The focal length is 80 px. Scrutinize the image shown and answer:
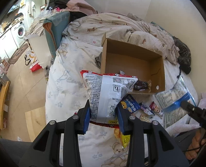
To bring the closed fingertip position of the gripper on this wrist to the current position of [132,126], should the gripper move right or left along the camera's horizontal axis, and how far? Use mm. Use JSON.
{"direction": "right", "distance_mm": 28}

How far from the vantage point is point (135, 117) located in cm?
7.2

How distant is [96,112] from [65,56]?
41.4 centimetres

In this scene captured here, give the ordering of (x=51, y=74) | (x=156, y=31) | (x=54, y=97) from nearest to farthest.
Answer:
(x=54, y=97) < (x=51, y=74) < (x=156, y=31)

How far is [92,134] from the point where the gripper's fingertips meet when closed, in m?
0.17

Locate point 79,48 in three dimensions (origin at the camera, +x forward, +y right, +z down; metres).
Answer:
(0.456, -0.153, -0.216)

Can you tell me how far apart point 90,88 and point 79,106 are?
0.20 metres

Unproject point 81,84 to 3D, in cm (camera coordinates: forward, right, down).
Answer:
(32.4, -9.0, 0.7)

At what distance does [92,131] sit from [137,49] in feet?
1.17

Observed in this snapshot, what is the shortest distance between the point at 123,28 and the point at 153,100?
20.68 inches

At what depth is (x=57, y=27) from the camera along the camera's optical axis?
0.34 m

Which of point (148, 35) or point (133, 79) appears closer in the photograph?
point (133, 79)

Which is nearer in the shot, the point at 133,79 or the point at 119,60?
the point at 133,79

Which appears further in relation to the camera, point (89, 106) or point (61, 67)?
point (61, 67)

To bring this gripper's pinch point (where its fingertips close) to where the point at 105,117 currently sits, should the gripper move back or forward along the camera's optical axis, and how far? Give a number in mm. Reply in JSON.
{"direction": "back", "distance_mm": 32}

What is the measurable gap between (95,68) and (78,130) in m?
0.34

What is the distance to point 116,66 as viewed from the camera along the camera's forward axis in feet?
1.14

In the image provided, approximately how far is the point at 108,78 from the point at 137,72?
0.30m

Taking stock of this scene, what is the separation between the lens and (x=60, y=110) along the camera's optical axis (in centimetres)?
25.0

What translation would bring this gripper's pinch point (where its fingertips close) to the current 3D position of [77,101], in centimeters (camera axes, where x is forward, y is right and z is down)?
(14.7, -9.8, 3.6)

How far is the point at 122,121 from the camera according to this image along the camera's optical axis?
7.1 centimetres

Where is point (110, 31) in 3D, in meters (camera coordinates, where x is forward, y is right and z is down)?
(0.502, 0.051, -0.382)

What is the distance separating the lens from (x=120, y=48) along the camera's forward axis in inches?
12.00

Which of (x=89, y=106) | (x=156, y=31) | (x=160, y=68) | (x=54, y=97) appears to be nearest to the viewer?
(x=89, y=106)

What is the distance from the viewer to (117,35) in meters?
0.50

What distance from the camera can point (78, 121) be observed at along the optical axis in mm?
71

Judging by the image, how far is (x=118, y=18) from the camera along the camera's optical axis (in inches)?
20.25
